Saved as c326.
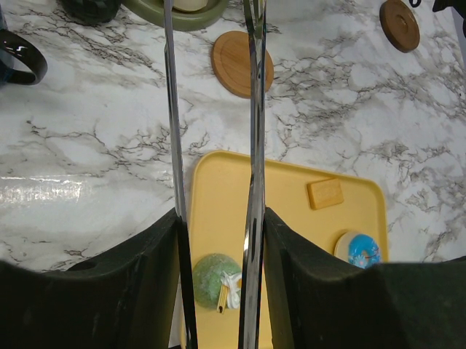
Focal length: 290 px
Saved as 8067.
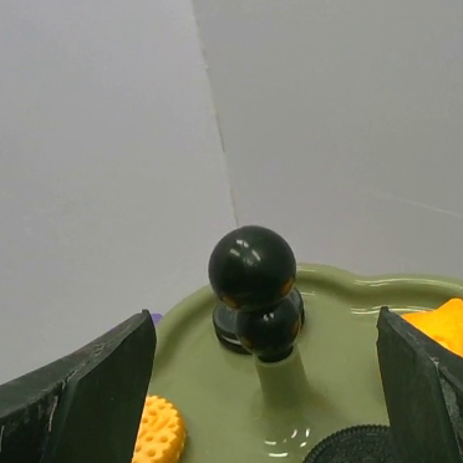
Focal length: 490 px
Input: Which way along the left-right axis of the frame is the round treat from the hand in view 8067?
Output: left
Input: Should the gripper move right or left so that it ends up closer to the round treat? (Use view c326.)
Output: right
